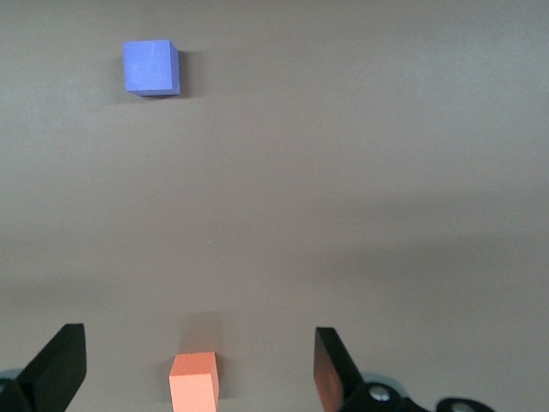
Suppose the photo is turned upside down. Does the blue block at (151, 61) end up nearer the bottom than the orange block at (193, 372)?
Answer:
Yes
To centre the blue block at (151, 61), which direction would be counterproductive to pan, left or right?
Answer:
Right
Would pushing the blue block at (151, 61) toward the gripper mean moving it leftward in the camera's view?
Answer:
No
